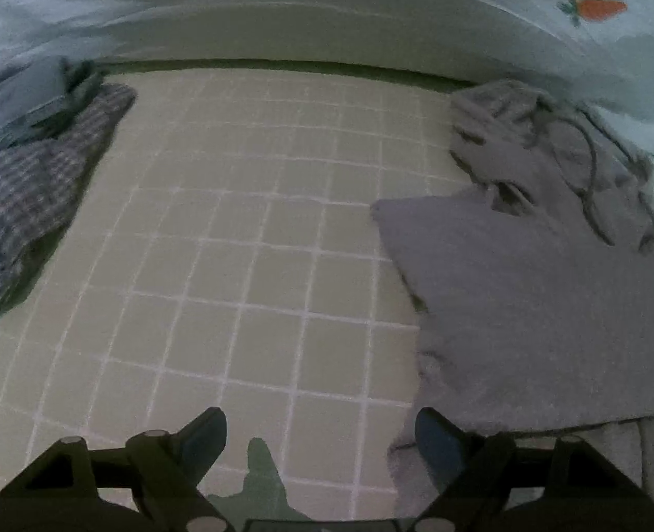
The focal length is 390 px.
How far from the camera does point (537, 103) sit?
13.35 inches

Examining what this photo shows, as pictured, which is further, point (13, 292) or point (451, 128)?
point (451, 128)

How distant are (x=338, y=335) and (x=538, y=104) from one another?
0.334m

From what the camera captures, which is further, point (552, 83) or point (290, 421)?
point (552, 83)

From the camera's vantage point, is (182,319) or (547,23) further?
(547,23)

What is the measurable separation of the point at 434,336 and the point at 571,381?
0.292ft

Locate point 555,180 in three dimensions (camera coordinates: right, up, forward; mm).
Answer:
(182, 74, 265)

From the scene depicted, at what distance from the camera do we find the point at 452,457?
0.307ft

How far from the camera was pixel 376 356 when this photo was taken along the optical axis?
205 mm

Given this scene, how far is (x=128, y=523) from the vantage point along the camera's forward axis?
0.158 ft

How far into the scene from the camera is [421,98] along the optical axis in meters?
0.374

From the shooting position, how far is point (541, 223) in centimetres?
24.7

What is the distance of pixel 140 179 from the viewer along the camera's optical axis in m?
0.280

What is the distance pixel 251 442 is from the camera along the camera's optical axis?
0.174 metres

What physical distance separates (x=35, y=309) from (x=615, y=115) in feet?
2.080

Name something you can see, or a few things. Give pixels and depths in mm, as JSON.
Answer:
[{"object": "grey hooded sweatshirt", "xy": [564, 303], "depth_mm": 212}, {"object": "green checked sheet", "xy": [238, 237], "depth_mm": 248}]

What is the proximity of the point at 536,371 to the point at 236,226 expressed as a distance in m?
0.207

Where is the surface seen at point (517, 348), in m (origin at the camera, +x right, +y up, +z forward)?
(0.105, -0.043, 0.188)
